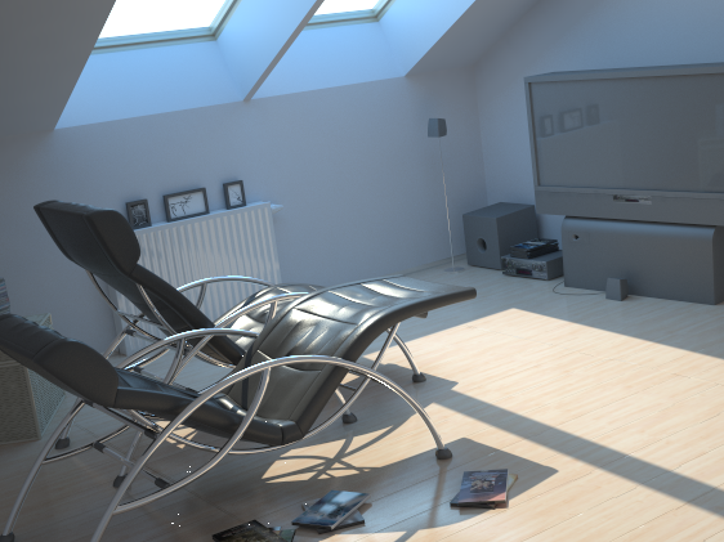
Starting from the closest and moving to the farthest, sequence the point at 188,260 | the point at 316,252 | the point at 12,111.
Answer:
the point at 12,111
the point at 188,260
the point at 316,252

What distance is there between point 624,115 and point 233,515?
3.82 meters

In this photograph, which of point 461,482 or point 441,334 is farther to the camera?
point 441,334

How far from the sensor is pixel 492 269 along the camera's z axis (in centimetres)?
862

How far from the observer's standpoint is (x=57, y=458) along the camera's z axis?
16.0 feet

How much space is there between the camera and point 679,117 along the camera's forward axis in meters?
6.85

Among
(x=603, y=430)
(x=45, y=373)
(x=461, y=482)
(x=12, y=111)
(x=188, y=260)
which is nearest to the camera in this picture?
(x=45, y=373)

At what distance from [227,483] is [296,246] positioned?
3.33m

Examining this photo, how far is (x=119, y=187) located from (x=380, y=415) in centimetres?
271

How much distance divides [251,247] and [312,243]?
22.7 inches

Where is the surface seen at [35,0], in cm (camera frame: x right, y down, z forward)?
(-160, -133, 572)

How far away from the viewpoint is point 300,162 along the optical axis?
8.21m

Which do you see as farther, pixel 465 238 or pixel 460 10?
pixel 465 238

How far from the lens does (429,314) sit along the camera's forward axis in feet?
24.8

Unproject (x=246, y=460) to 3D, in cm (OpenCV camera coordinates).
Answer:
(-54, 89, 538)

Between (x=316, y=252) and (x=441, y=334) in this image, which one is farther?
(x=316, y=252)

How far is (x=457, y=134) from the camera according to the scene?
8982mm

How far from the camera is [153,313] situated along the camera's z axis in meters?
5.37

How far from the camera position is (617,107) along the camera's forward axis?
7.20 m

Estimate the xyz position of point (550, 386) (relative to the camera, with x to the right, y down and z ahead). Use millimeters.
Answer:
(970, 596, 5824)

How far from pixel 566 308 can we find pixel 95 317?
3.03 m

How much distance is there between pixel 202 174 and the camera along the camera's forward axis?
7.79 meters

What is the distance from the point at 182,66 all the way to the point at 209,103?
0.32m
